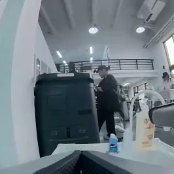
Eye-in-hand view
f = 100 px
Less than 1 foot from the camera: is that where the blue bottle at <113, 143> is? True or false?
Answer: False.
Looking at this photo, what's the depth of the surface at <154, 55> (feet)?
Answer: 19.4 feet.
Camera distance of the surface at <146, 79> (feet)?
Answer: 20.7 feet.
